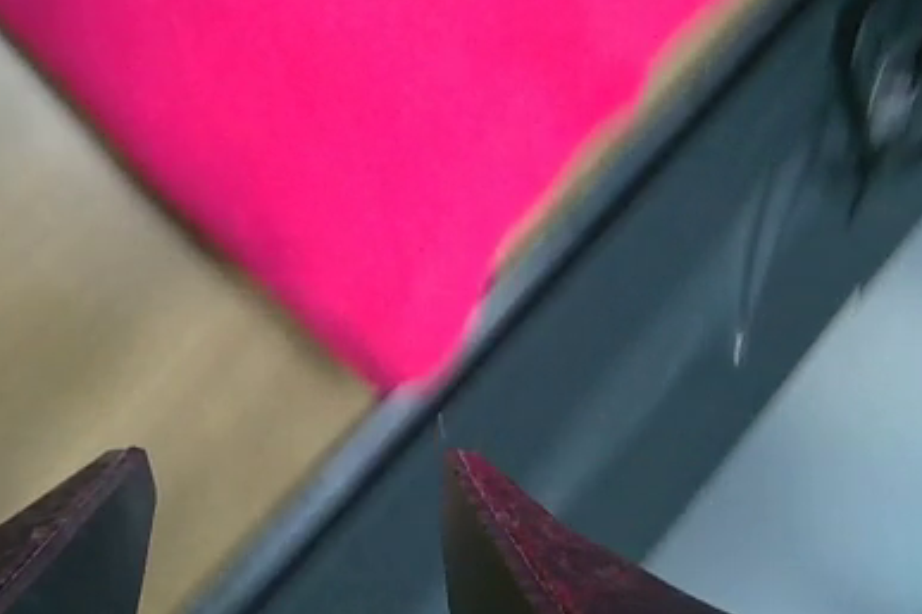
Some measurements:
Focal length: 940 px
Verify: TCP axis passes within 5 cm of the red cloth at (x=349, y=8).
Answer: yes
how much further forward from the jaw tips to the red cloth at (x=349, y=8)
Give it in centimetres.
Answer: 8.7 cm
